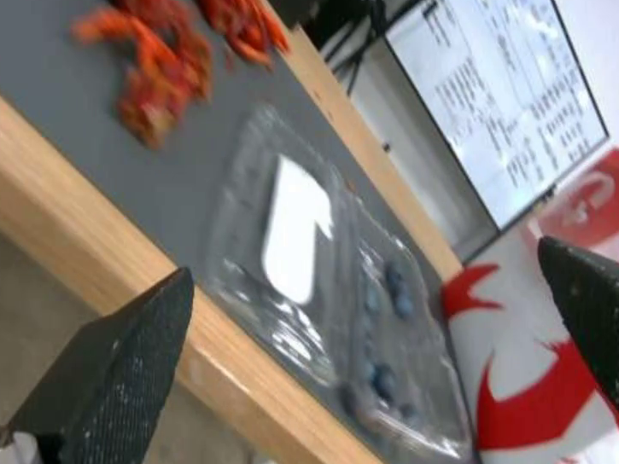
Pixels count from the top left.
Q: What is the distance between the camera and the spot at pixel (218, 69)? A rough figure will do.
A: 0.4 m
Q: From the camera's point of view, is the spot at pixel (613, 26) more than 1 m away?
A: Yes
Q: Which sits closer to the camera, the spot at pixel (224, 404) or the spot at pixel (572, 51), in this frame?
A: The spot at pixel (224, 404)
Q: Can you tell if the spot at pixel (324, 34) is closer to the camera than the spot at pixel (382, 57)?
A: Yes
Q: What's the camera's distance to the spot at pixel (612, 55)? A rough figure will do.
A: 2.5 m
